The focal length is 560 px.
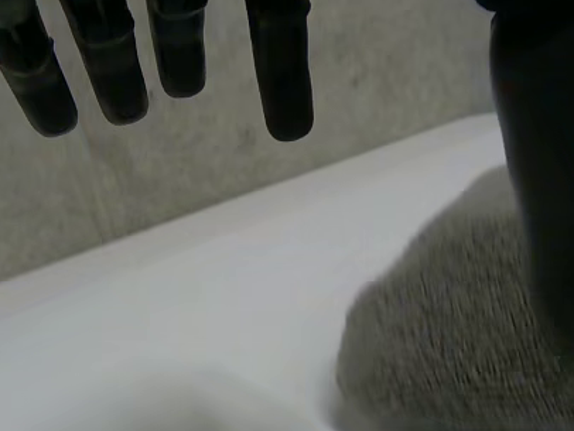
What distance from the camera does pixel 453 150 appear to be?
70.3 cm

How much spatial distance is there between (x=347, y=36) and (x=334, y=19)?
3.1 centimetres

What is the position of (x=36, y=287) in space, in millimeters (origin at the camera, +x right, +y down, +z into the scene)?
(-242, 70, 528)

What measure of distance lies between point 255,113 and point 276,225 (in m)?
0.25

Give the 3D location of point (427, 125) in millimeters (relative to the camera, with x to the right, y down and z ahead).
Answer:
(229, -146, 921)

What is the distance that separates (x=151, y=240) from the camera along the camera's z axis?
1.968 feet

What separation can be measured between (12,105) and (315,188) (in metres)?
0.34

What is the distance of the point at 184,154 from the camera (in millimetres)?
694

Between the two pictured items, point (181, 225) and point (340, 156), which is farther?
point (340, 156)

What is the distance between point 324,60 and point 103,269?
1.452ft

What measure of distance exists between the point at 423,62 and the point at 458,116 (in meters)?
0.12

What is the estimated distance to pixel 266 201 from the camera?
0.66m

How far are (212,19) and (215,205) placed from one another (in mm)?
229

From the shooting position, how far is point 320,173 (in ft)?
2.52

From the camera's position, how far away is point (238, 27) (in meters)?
0.72

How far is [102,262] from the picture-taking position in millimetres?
560

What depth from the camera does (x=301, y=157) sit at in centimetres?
78.9

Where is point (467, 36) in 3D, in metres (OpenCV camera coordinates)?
(0.301, -0.298, 0.952)

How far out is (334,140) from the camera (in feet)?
2.69
